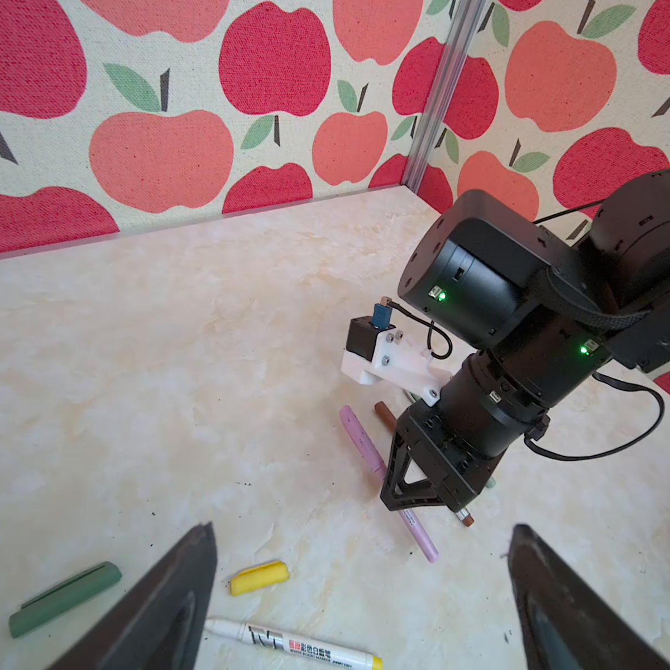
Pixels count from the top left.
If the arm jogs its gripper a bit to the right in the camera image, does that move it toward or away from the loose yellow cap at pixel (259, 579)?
away from
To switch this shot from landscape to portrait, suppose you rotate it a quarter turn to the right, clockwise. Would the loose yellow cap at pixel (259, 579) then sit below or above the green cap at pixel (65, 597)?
below
